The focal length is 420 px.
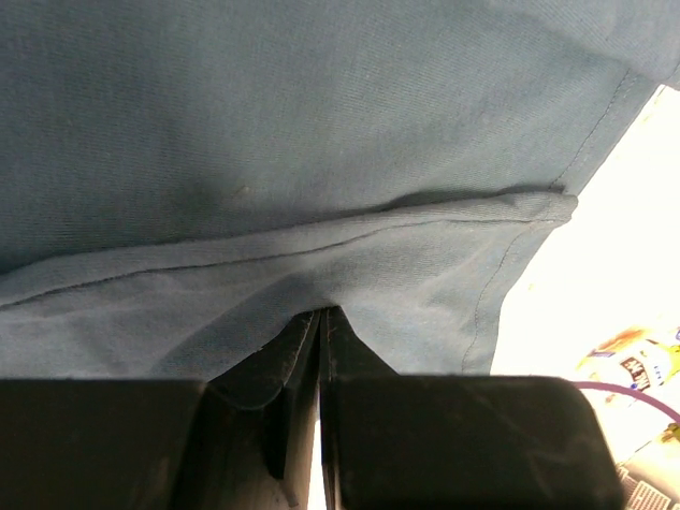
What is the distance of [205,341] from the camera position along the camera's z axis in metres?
0.13

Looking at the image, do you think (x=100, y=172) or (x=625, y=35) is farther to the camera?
(x=625, y=35)

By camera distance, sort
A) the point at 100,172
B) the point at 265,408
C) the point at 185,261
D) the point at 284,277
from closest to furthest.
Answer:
the point at 265,408
the point at 100,172
the point at 185,261
the point at 284,277

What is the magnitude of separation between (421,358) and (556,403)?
0.16m

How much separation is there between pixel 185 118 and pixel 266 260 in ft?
0.15

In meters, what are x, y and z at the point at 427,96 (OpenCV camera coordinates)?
(0.023, -0.042, 0.112)

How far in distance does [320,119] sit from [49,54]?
0.06 metres

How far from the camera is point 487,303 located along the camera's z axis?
19.2 cm

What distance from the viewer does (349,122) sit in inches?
4.20

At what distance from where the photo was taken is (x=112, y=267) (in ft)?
0.32

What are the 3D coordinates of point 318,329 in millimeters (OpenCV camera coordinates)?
(-7, 22, 126)

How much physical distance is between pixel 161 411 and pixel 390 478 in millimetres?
18

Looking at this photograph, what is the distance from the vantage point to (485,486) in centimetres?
2.9

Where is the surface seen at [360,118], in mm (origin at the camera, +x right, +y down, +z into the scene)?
(5, -35, 107)

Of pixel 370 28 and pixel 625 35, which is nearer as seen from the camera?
pixel 370 28

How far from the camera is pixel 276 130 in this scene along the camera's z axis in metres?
0.10

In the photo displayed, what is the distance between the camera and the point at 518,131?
13.6 centimetres

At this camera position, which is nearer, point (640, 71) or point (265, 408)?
point (265, 408)

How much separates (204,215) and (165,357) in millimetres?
49

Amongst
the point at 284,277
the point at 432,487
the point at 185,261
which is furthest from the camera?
the point at 284,277

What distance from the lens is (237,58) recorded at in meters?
0.08

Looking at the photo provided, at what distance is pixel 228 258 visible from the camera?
112 mm
